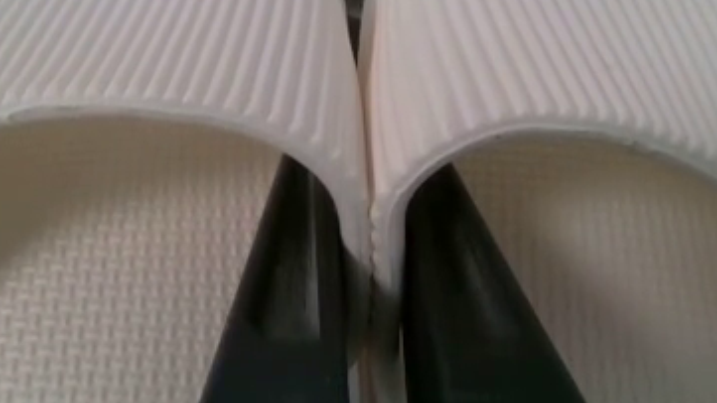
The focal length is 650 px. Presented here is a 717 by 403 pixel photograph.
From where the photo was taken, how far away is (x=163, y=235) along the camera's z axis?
0.215 m

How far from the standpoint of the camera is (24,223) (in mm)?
203

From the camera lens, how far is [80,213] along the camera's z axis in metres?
0.213

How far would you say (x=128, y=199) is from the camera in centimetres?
21.8

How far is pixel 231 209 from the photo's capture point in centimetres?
23.2

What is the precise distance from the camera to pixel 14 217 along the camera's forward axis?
0.200 m

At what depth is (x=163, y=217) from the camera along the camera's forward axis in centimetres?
21.9
